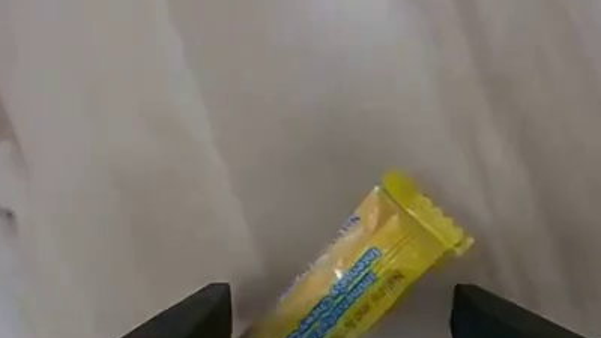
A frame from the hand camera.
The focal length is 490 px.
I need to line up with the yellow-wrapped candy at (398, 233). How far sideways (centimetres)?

Right 0.9 centimetres

